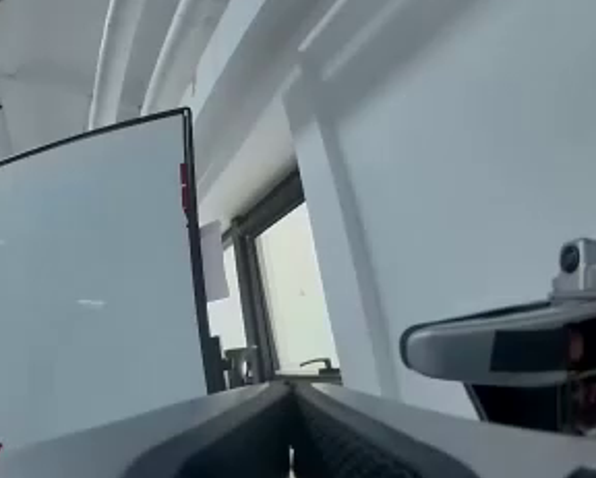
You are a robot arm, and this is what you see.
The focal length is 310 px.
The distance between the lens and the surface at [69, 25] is 1637 mm.
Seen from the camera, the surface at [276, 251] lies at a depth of 1463 mm.
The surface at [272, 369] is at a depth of 1470 mm.
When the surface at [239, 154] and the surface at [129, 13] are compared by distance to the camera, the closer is the surface at [129, 13].
